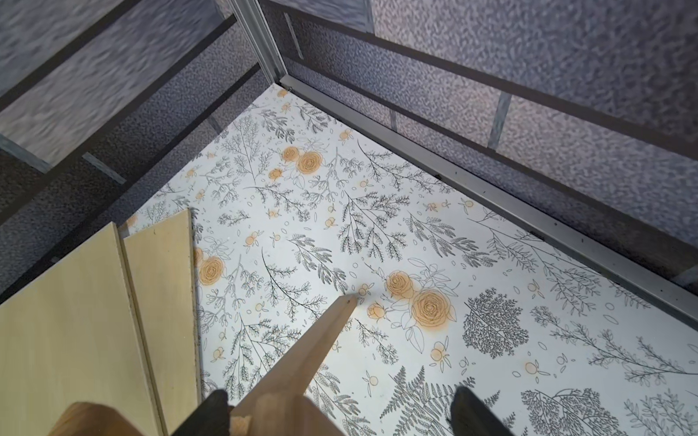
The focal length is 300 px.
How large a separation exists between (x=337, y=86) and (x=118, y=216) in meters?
0.46

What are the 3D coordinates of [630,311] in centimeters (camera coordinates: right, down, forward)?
(25.5, 8.0, 27.4)

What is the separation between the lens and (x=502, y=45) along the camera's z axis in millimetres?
270

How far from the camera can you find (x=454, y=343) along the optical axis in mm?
291

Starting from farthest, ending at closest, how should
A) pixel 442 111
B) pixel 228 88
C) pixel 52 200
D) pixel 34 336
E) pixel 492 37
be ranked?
pixel 228 88, pixel 52 200, pixel 34 336, pixel 442 111, pixel 492 37

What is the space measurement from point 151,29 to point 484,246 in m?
0.55

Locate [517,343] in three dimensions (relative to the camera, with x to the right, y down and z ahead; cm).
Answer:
(15.9, 11.2, 28.0)

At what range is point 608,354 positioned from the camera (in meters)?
0.26

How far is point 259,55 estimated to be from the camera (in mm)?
567

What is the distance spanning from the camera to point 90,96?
0.43m

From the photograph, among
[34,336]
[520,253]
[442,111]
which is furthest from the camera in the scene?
[34,336]

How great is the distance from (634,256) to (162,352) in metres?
0.54

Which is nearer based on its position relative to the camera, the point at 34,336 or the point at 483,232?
the point at 483,232

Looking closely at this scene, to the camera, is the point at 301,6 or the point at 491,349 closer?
the point at 491,349

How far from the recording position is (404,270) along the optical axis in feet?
1.11

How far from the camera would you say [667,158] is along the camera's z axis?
238 mm

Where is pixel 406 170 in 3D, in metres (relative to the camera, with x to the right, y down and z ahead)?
(0.076, -0.057, 0.403)

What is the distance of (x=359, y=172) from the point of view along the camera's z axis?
42.0 centimetres

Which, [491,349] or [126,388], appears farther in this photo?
[126,388]

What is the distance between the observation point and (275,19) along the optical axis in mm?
506

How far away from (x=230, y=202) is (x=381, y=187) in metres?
0.23

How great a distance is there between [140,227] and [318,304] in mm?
342
